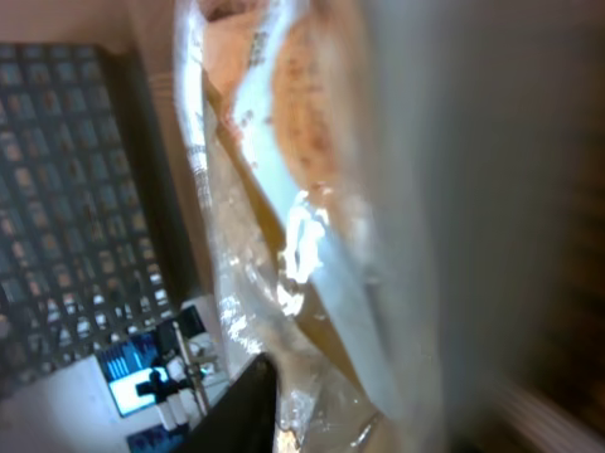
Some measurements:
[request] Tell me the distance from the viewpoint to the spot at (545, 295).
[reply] 0.060 meters
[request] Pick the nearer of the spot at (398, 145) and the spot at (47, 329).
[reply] The spot at (398, 145)
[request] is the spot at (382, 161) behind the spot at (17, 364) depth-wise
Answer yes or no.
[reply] No
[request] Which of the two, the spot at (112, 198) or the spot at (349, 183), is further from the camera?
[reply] The spot at (112, 198)
